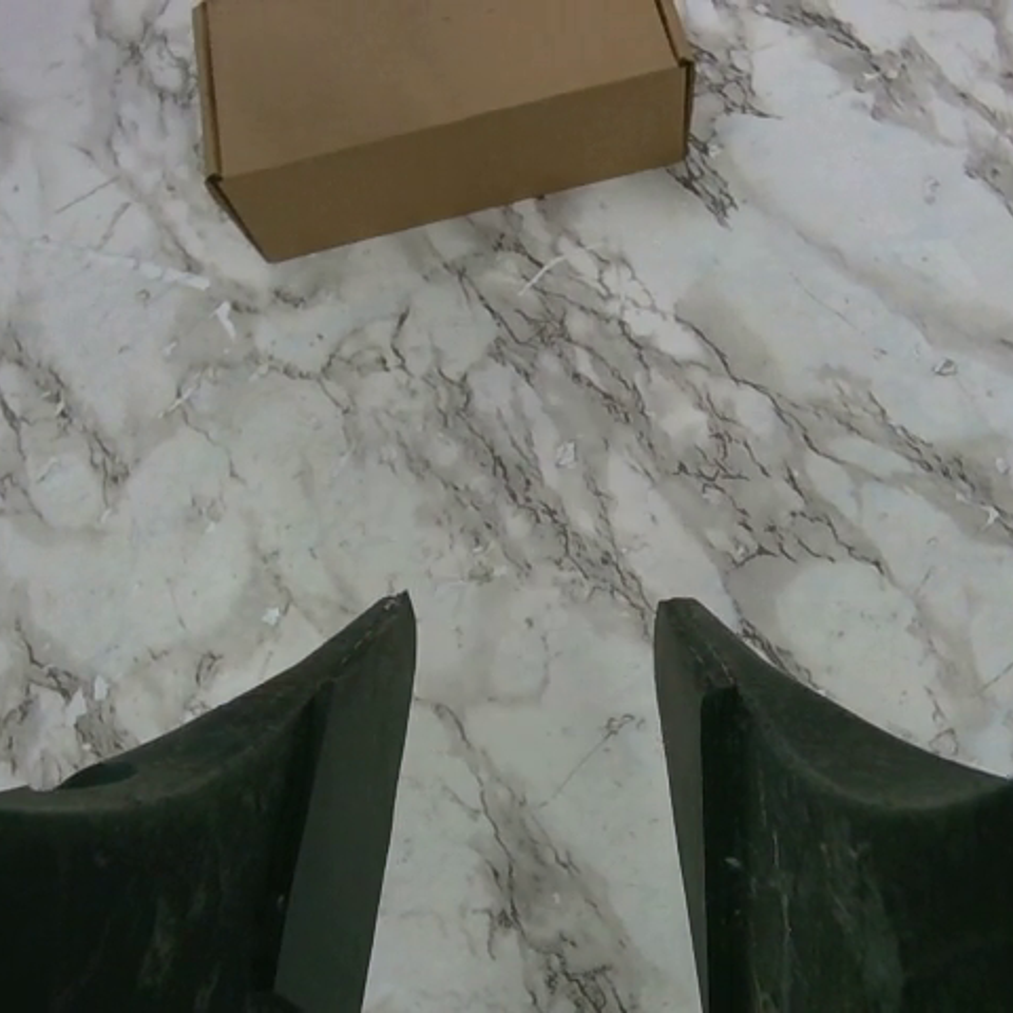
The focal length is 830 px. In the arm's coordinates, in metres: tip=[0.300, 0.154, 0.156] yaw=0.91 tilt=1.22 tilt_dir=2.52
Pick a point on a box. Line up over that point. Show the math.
Box: at (359, 117)
Spot straight below the gripper: (582, 701)
Offset right in the image ~ -0.076 m
Offset up in the image ~ 0.206 m
Image right, in the arm's axes = (cos(yaw), sin(yaw)) = (cos(0.91), sin(0.91)) = (0.614, 0.790)
Image up, in the arm's axes = (-sin(yaw), cos(yaw)) = (-0.790, 0.614)
Move = offset right * image right + offset up * image up = -0.076 * (0.614, 0.790) + 0.206 * (-0.790, 0.614) = (-0.209, 0.066) m
Goal = tip + move = (0.300, 0.154) + (-0.209, 0.066) = (0.091, 0.220) m
Distance to move = sqrt((-0.209)**2 + 0.066**2) = 0.219 m
Lined up already (within 0.02 m)? 0.219 >= 0.02, so no
